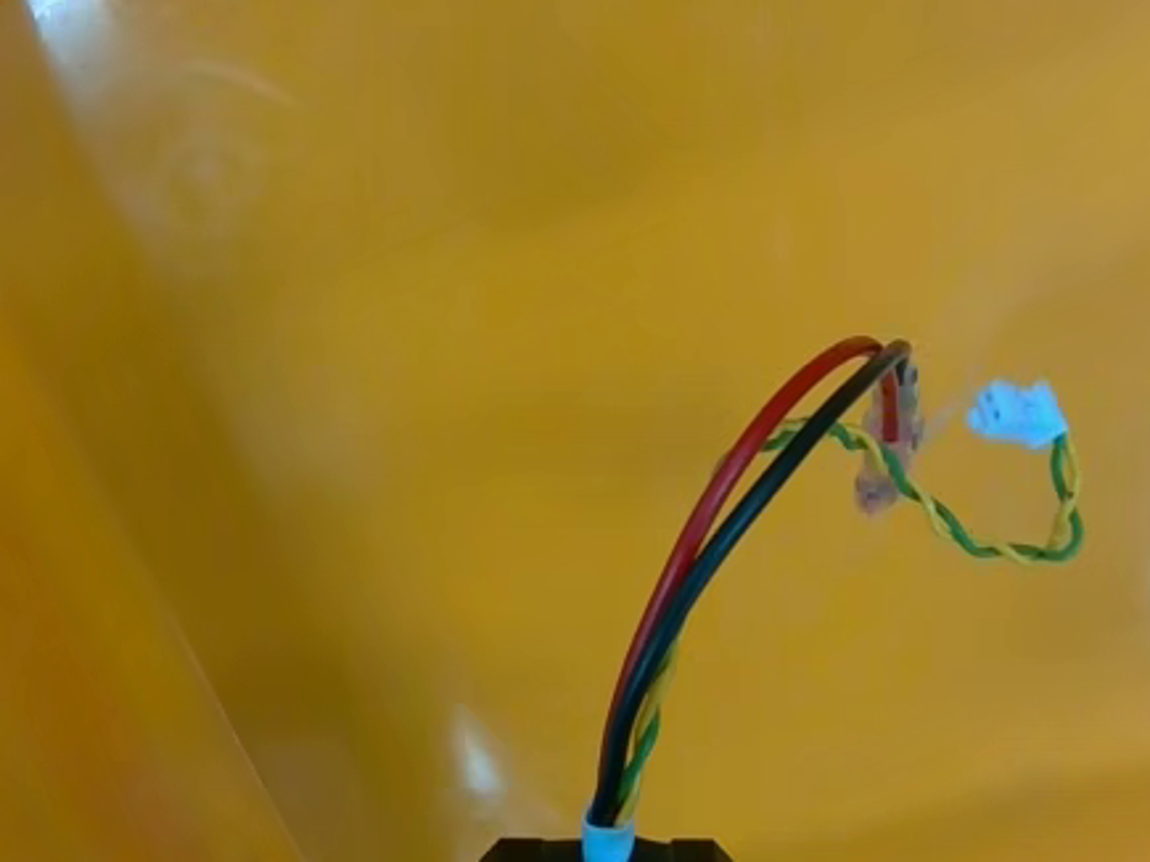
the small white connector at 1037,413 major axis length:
17 millimetres
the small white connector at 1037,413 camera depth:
191 millimetres
